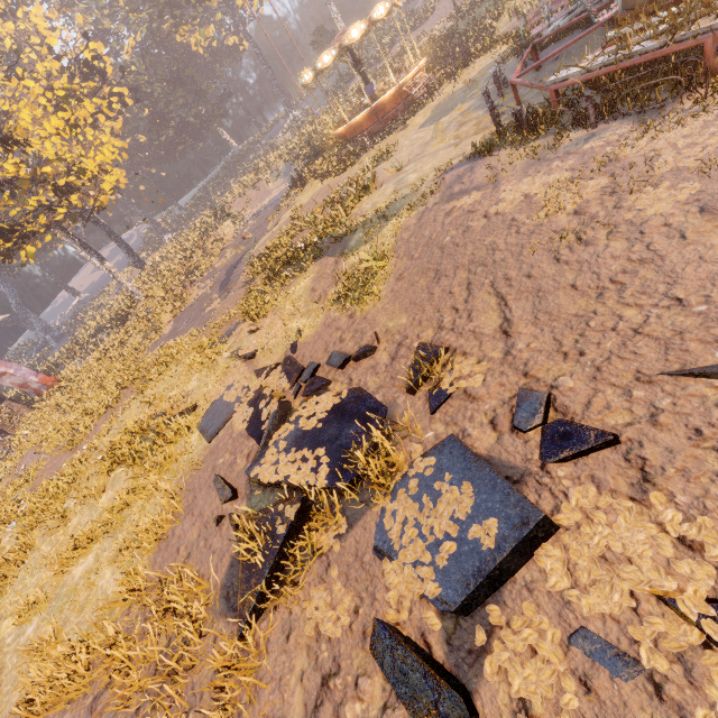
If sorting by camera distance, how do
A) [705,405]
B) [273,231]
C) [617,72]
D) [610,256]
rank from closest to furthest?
[705,405] < [610,256] < [617,72] < [273,231]

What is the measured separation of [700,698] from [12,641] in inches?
468

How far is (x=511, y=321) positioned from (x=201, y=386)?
906 cm

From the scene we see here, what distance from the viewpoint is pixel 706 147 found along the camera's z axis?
527 cm

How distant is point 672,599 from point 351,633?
2981 mm

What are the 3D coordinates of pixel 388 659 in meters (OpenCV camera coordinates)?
(0.29, 2.94, 3.51)

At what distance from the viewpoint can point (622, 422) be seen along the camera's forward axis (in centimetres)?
379

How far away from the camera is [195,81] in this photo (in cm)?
5166

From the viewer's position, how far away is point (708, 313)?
4.04m

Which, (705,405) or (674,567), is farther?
(705,405)

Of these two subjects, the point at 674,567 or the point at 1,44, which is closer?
the point at 674,567

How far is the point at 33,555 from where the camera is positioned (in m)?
9.48

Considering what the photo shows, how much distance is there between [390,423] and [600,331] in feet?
10.3

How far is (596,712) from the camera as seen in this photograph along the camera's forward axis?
8.55ft

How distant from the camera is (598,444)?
3.64m

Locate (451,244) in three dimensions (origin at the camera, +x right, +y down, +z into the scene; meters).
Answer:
(2.05, -2.55, 7.96)

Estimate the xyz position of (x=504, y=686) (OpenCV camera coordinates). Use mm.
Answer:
(1202, 2706, 2971)

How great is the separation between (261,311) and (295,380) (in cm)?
503

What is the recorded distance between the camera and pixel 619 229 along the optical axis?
206 inches

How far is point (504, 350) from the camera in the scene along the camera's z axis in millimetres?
5363

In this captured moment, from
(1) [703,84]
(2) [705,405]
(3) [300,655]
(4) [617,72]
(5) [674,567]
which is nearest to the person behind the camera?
(5) [674,567]

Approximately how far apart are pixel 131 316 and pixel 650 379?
33291 millimetres

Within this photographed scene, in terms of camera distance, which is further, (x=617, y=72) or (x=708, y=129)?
(x=617, y=72)
